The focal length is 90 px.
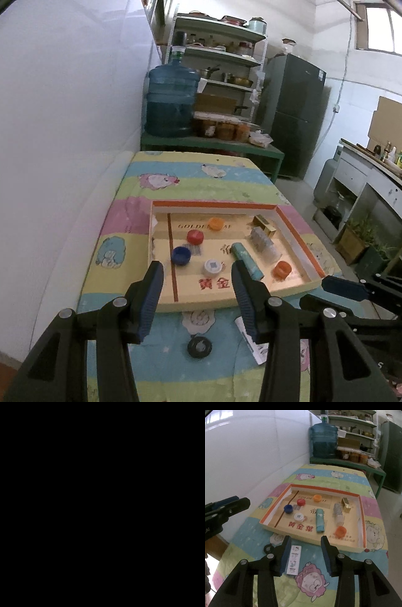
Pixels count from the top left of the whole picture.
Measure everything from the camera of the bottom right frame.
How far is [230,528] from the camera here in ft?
0.823

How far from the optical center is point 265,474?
1.233 feet

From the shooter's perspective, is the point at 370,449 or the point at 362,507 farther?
the point at 370,449

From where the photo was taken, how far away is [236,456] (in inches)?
8.49

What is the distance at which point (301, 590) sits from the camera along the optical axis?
146 mm

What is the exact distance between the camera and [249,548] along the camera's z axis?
8.96 inches

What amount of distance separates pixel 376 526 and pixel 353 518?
0.096 metres

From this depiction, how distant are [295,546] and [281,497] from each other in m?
0.204

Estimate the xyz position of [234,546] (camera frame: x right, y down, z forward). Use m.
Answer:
(-0.230, 0.123, 0.228)

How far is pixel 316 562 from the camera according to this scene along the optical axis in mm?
195

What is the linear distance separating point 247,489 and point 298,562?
30.6 cm

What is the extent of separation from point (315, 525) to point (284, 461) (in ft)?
1.376

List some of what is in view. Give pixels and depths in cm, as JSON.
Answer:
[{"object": "tray", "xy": [363, 519], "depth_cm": 24.0}]

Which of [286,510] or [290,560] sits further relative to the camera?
[286,510]

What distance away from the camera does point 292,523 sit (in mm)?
284

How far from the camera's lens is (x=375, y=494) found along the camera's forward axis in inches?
48.42

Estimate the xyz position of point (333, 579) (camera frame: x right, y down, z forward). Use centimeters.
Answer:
(6.7, 15.9, 15.7)

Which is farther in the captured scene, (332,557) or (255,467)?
(255,467)
